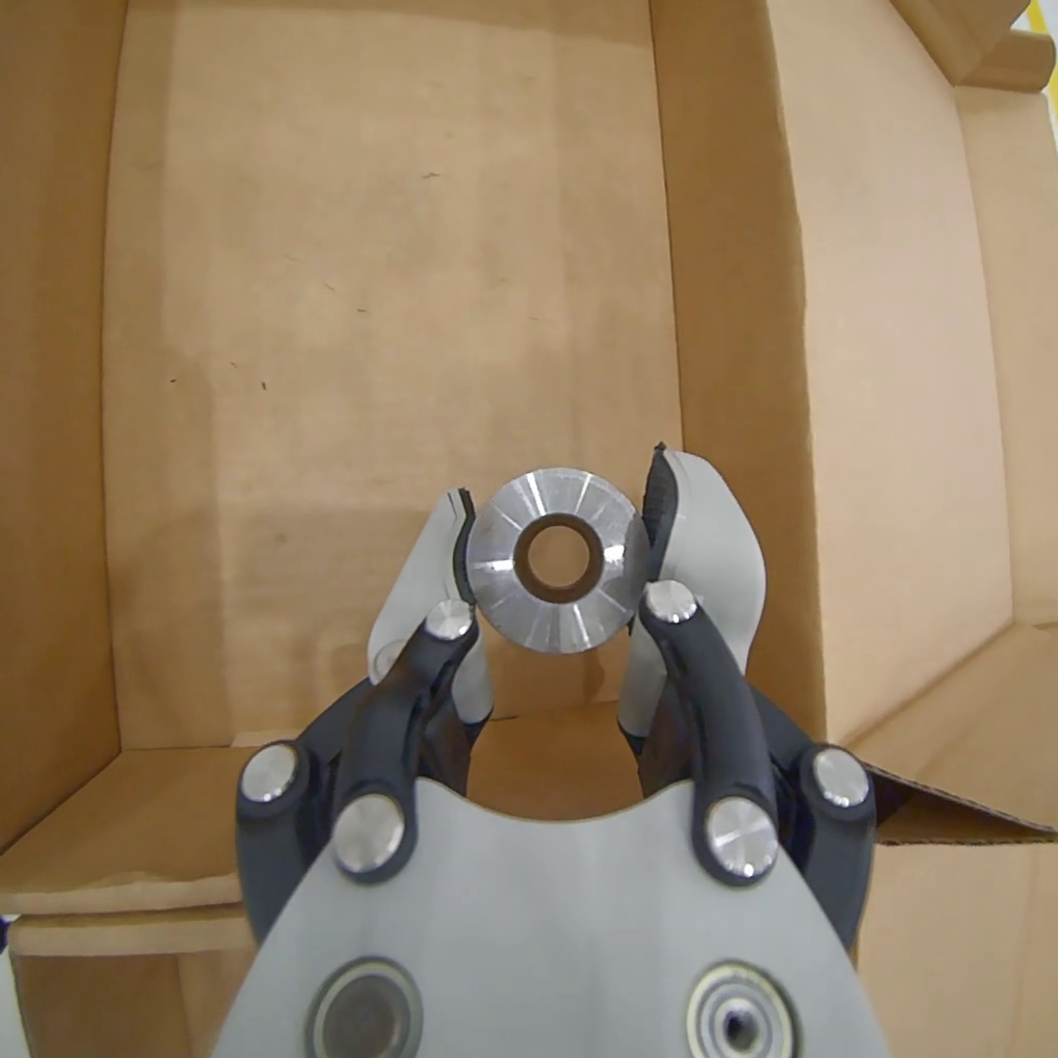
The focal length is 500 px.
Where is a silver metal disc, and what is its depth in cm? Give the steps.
Location: (578, 616)
Edges: (557, 468), (557, 653)
Span in the image = 653 - 468 = 185 px
True span ≈ 4.2 cm
Depth = focal length × true span / span in the image = 500 × 4.2 / 185 = 11.4 cm
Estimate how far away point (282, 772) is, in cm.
6.8
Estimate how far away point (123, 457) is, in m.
0.157
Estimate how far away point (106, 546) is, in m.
0.155
